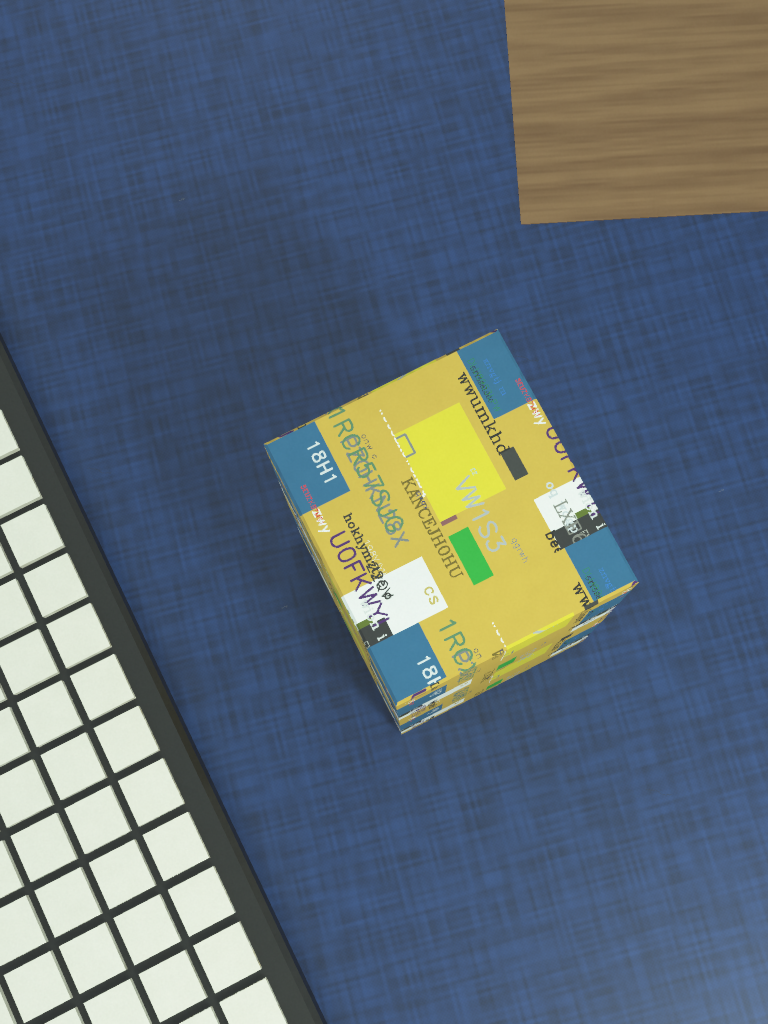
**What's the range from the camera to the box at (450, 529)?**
about 0.354 m

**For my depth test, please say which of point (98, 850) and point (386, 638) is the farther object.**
point (98, 850)

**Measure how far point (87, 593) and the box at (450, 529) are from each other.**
about 0.160 m

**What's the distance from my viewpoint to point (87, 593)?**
about 0.462 m

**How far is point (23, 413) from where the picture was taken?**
about 0.476 m

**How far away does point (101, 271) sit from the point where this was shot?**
about 0.502 m

